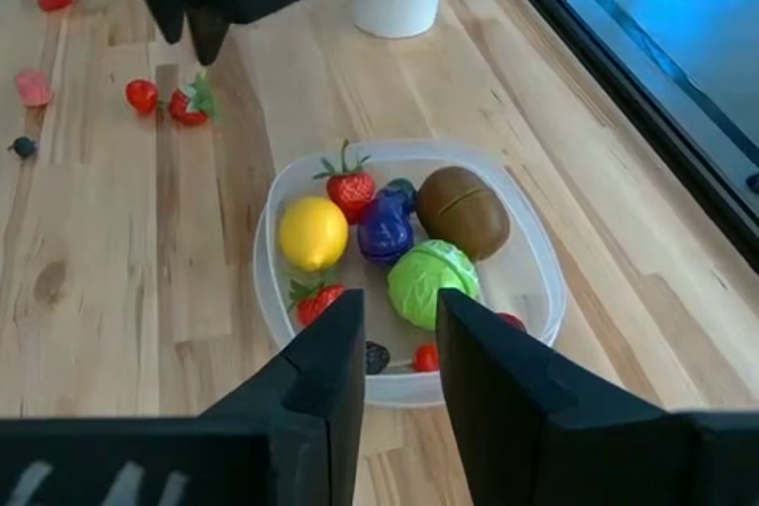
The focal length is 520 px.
How much jaw opening does the yellow lemon seen at [312, 226] require?
[a] 4.1 centimeters [b] 2.9 centimeters
[a] 4.1 centimeters
What's the camera's distance to the green ball seen at [435, 267]?
[a] 19.6 centimeters [b] 29.6 centimeters [c] 12.9 centimeters
[b] 29.6 centimeters
